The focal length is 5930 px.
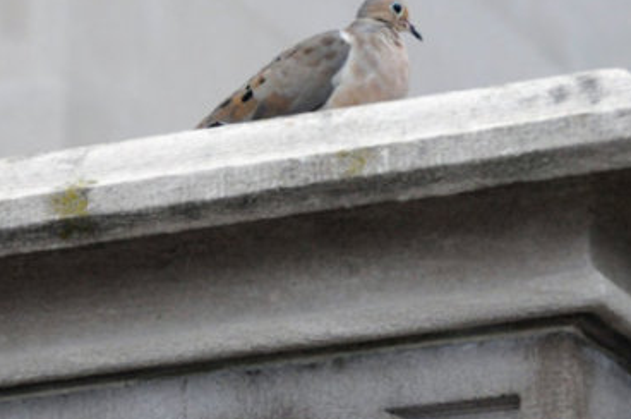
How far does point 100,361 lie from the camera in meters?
7.97

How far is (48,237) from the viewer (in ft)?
25.9

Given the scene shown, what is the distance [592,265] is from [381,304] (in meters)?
0.32

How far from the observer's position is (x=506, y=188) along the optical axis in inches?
294

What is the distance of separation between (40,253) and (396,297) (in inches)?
21.8

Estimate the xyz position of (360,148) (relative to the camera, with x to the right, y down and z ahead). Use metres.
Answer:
(0.06, -0.08, 7.60)

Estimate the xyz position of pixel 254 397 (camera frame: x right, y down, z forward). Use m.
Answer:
(-0.08, 0.25, 7.86)

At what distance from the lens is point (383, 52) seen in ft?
31.3

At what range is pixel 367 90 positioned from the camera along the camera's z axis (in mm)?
9287

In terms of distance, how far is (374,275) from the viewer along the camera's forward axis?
7.73 meters

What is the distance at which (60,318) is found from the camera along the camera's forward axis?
8083mm

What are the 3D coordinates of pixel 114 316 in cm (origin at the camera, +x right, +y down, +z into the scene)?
(-27, 14, 802)

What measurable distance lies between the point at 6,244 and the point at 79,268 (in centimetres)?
13

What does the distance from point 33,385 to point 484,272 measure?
0.79 metres

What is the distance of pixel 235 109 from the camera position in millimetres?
9289

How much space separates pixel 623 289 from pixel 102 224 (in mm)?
712

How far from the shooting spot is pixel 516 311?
24.6 feet

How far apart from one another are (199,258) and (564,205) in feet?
2.01
